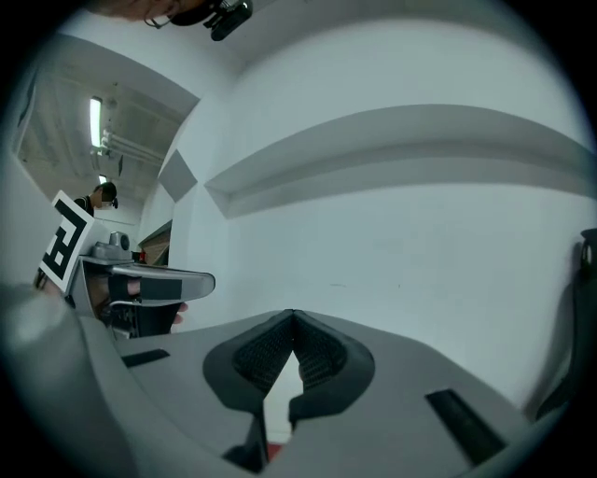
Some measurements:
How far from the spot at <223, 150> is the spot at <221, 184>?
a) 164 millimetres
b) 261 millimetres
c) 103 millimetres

a) 164 millimetres

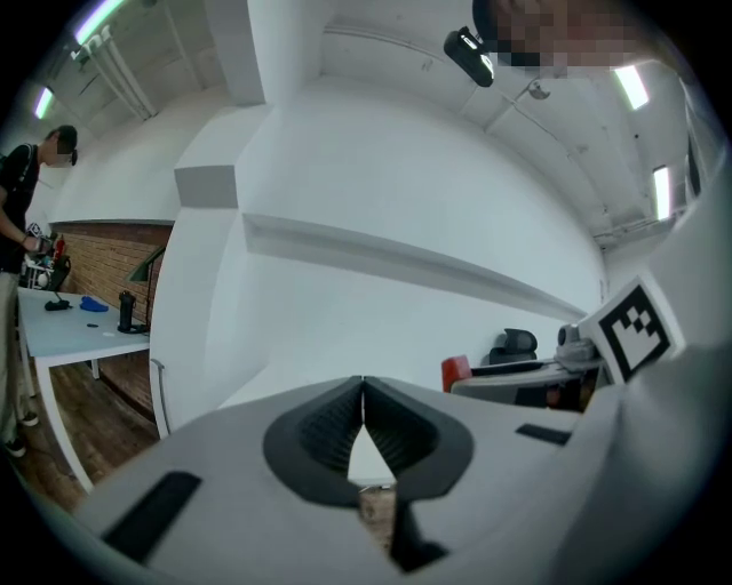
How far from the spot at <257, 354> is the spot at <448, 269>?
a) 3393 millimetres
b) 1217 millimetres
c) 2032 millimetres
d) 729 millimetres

b) 1217 millimetres

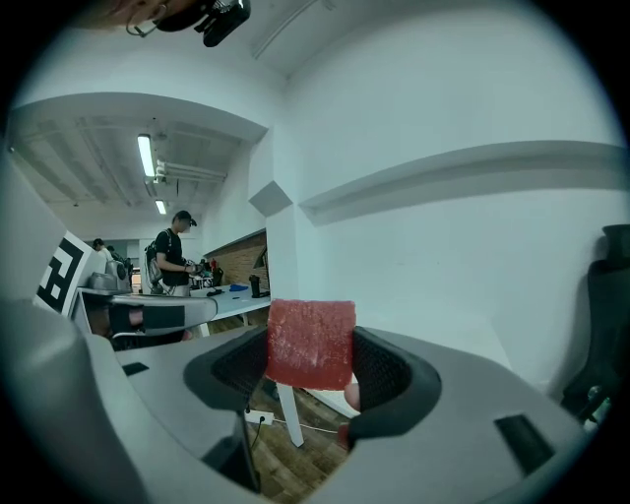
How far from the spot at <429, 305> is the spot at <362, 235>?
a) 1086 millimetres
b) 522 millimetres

b) 522 millimetres

